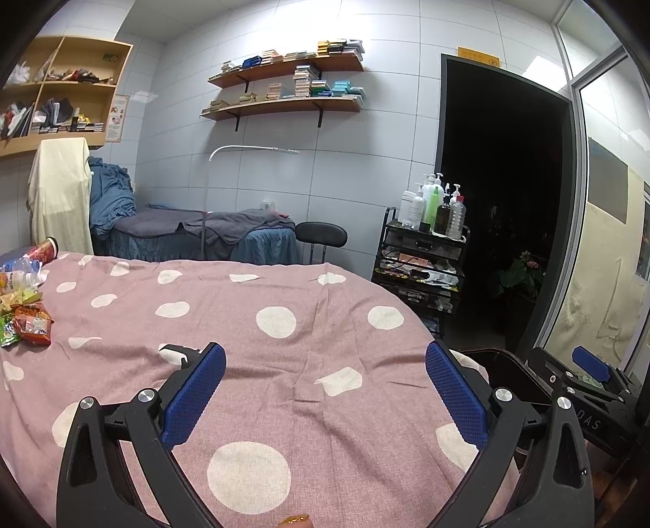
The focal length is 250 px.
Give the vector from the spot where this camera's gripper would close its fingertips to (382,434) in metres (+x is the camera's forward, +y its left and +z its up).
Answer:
(0.050, -0.050, -0.106)

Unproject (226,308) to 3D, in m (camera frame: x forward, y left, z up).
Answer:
(0.417, 0.178, -0.063)

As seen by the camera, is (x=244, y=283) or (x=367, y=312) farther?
(x=244, y=283)

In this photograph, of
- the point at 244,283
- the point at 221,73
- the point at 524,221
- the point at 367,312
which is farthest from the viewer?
the point at 524,221

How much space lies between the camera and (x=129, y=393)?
18.9 cm

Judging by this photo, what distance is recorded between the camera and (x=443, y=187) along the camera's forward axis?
108.9 cm

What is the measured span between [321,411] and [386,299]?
32.7 cm

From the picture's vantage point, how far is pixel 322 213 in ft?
5.08

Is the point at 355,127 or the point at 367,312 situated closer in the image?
the point at 367,312

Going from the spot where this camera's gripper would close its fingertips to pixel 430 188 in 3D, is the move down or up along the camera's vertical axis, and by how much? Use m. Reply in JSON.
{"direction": "up", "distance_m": 0.418}

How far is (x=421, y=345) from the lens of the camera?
348 millimetres

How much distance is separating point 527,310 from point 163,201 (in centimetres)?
350.0

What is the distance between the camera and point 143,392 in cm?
6.1

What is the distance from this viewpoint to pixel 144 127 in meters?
1.97

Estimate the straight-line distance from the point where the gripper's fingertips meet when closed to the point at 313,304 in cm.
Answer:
33.2

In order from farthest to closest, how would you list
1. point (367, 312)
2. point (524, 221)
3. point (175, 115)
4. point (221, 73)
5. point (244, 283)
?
point (524, 221) > point (175, 115) > point (221, 73) > point (244, 283) > point (367, 312)

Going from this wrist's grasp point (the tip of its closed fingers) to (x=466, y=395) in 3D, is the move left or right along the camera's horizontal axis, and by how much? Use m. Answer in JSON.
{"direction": "right", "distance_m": 0.050}

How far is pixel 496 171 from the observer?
6.904 feet

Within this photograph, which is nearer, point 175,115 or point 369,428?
point 369,428

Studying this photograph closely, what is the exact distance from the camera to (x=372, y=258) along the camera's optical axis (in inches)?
59.47

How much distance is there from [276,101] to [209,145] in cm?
80.0

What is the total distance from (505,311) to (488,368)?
83.23 inches

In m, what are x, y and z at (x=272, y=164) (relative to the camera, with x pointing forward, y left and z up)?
(1.577, 0.368, 0.745)

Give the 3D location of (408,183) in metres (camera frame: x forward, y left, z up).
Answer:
(1.327, -0.475, 0.514)

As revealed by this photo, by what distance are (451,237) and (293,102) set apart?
3.965ft

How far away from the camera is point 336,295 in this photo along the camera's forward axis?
491 mm

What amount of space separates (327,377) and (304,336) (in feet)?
0.35
